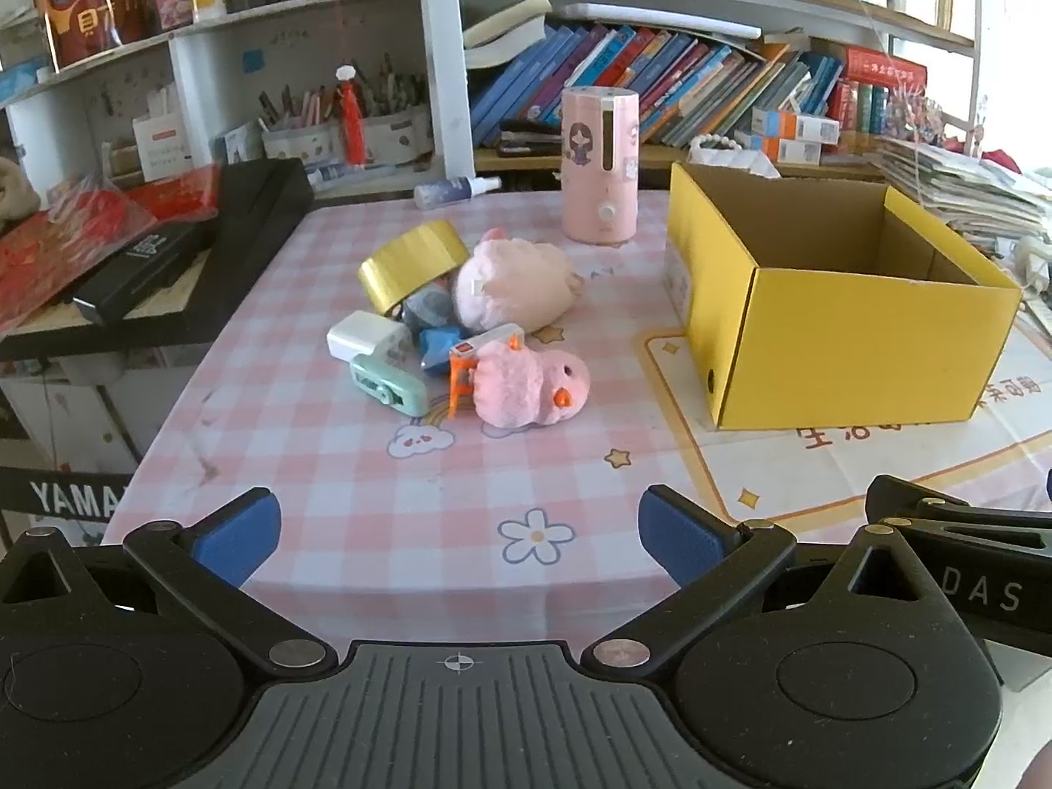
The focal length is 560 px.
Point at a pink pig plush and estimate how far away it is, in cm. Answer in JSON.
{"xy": [515, 284], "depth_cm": 39.5}
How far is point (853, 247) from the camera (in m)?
0.444
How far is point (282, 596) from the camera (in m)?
0.266
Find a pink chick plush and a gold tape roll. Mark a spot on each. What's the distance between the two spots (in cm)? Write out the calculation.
Pink chick plush: pixel (528, 387), depth ≈ 33.0 cm
Gold tape roll: pixel (412, 262), depth ≈ 41.9 cm
Gap in the image plane ≈ 11.9 cm
Depth gap = 41.9 - 33.0 = 8.9 cm
Distance = √(gap in the image plane² + depth gap²) = √(11.9² + 8.9²) = 14.9 cm
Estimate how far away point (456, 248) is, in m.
0.434
